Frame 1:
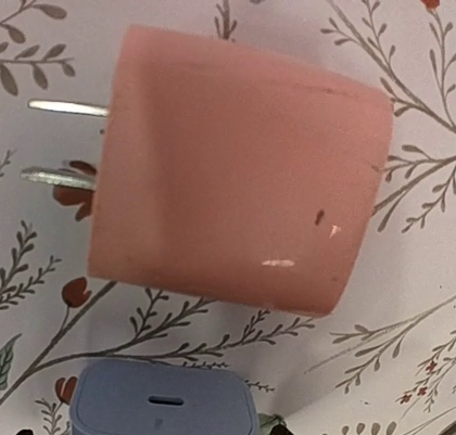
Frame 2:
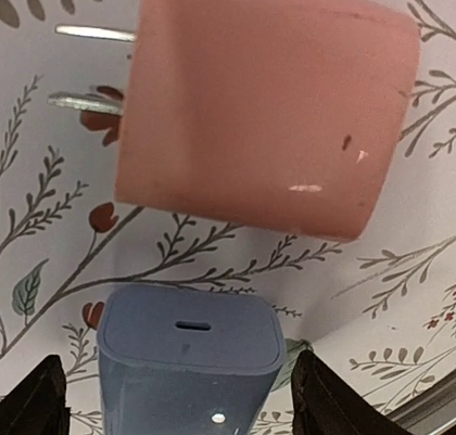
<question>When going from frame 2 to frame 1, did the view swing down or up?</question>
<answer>Up.</answer>
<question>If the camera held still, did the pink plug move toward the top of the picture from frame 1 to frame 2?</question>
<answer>Yes.</answer>
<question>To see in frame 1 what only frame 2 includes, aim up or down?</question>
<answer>Down.</answer>
